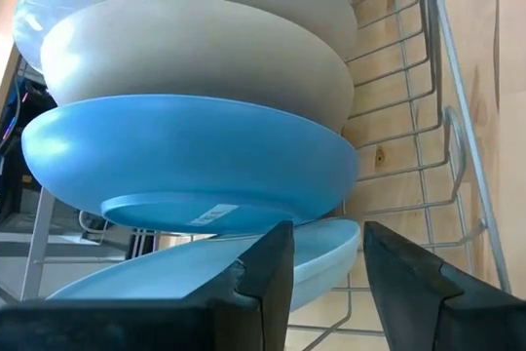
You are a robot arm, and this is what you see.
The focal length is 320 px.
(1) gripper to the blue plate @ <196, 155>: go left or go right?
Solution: My answer: left.
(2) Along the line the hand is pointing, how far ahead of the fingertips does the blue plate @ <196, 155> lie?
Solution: That'd be 1in.
